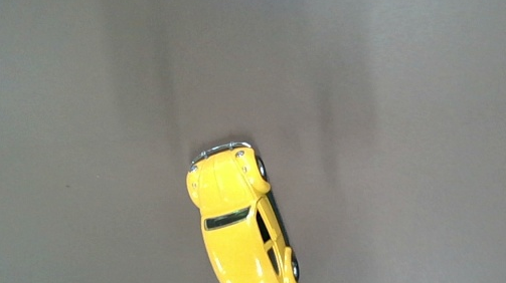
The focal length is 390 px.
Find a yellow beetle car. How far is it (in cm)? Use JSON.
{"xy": [254, 262], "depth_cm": 22.4}
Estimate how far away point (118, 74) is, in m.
0.251
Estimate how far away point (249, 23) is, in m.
0.235
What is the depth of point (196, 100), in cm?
24.8
